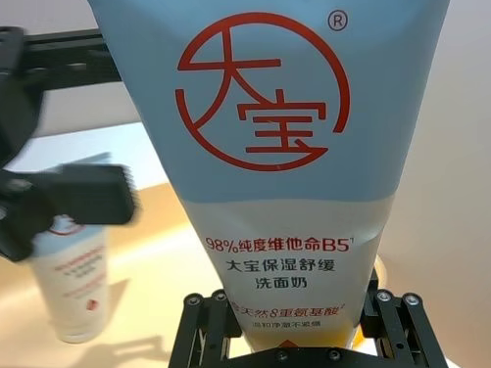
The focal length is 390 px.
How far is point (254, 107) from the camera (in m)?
0.083
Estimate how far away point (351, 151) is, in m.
0.089
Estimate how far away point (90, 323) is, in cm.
34.0
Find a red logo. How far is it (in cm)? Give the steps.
Location: (288, 147)
Edge pixels: (175, 92), (349, 92)
Size in the image = 349 - 175 = 174 px
Real size ≈ 3.6 cm
Depth = focal length * real size / size in the image = 390 * 3.6 / 174 = 8.1 cm
